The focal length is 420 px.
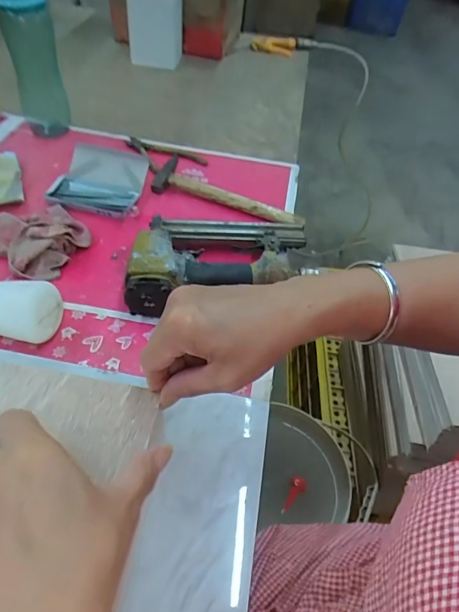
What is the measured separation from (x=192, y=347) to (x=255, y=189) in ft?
2.09

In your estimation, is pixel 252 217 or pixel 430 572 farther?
pixel 252 217

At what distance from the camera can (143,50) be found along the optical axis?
0.96 meters

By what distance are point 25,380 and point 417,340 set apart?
0.30 meters

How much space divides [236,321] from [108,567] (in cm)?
15.0

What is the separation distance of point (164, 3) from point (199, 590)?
3.325ft

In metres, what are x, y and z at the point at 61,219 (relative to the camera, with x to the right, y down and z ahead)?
(-0.232, -0.120, 0.579)

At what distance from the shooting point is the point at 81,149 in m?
0.66

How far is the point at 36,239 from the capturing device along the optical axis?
531 mm

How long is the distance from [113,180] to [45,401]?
0.44 m

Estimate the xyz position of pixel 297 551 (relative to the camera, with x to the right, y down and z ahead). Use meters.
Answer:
(0.064, 0.233, 0.396)

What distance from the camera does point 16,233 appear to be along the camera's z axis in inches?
22.14

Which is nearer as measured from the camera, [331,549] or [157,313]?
[331,549]

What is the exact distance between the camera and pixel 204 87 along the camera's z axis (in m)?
0.94

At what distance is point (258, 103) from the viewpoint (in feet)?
3.09

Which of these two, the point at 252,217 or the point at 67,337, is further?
the point at 252,217

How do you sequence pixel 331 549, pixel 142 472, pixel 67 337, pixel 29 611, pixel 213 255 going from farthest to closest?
pixel 213 255 > pixel 67 337 > pixel 331 549 > pixel 142 472 > pixel 29 611

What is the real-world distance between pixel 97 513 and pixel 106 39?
119.6cm

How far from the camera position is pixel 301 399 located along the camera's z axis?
3.408 feet

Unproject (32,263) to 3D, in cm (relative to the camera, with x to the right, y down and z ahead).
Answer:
(-24.8, -5.4, 52.5)

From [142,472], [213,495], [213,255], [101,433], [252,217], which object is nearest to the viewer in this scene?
[142,472]

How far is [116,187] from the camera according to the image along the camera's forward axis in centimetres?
64.4

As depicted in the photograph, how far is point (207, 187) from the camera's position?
2.114 feet
